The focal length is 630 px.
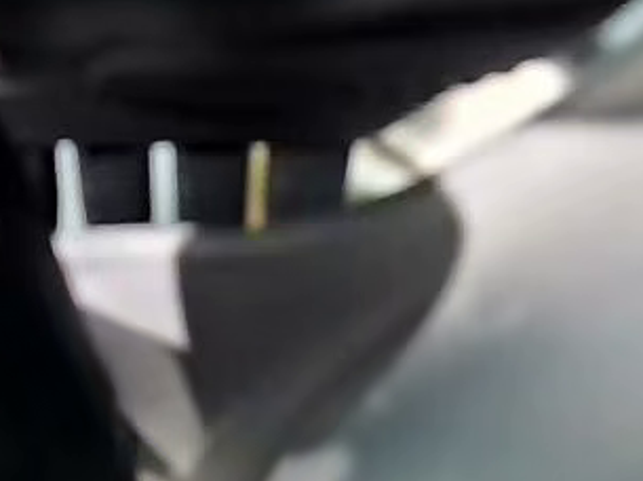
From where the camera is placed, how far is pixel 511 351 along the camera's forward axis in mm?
112

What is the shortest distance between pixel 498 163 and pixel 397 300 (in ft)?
0.171

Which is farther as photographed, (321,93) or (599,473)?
(599,473)

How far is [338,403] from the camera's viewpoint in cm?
10.4

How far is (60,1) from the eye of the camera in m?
0.047

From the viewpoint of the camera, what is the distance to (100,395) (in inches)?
2.77

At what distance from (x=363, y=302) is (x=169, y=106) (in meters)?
0.056

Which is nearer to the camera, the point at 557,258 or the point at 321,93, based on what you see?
the point at 321,93

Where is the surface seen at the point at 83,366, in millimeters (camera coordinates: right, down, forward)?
(-26, 14, 67)

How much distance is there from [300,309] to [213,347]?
16 millimetres

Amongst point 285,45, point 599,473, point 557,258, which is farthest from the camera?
point 557,258

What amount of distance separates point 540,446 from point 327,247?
1.67 inches

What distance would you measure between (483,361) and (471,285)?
16 mm

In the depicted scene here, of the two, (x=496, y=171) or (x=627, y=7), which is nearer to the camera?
(x=627, y=7)

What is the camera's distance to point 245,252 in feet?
0.338

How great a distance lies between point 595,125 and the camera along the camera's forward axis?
166 mm

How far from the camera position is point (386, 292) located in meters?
0.110

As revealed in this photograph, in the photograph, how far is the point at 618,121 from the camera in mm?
166

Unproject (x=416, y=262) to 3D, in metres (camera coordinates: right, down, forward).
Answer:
(0.015, 0.004, 0.111)

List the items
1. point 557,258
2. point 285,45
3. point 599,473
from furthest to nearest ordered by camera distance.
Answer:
point 557,258 > point 599,473 > point 285,45

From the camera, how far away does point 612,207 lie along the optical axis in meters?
0.133

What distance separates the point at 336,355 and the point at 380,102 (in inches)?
2.01

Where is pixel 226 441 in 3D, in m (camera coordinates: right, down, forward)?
(-0.015, 0.032, 0.100)
